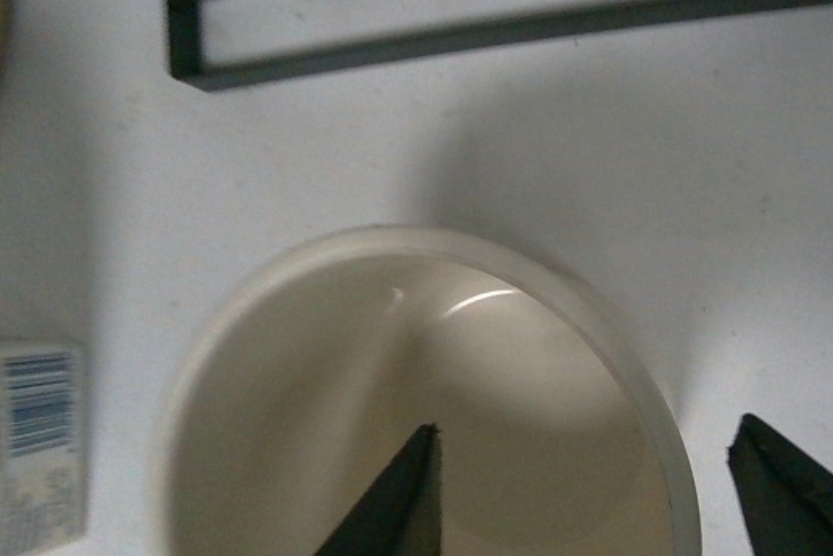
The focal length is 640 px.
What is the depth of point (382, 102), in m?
0.202
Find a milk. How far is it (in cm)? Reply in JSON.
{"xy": [36, 450], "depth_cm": 21.0}
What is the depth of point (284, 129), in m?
0.210
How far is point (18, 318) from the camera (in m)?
0.241
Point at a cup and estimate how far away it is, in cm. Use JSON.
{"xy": [313, 379], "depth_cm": 15.2}
